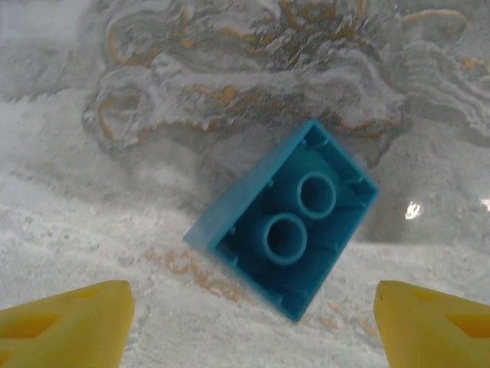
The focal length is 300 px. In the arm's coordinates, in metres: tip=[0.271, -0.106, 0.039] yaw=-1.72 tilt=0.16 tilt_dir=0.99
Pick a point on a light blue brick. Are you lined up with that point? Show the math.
Light blue brick: at (287, 230)
Spot straight below the gripper: (262, 250)
Error right in the picture ≈ 0.010 m
Error up in the picture ≈ 0.023 m
Picture right, in the arm's axes = (cos(yaw), sin(yaw)) = (cos(-1.72), sin(-1.72)) = (-0.149, -0.989)
Picture up, in the arm's axes = (-sin(yaw), cos(yaw)) = (0.989, -0.149)
Move = error right · picture right + error up · picture up = 0.010 · (-0.149, -0.989) + 0.023 · (0.989, -0.149) = (0.021, -0.013) m
New position = tip + move = (0.271, -0.106) + (0.021, -0.013) = (0.292, -0.119) m
Distance to move = √(0.021² + (-0.013)²) = 0.025 m
Lined up (within 0.02 m)? 0.025 ≥ 0.02, so no
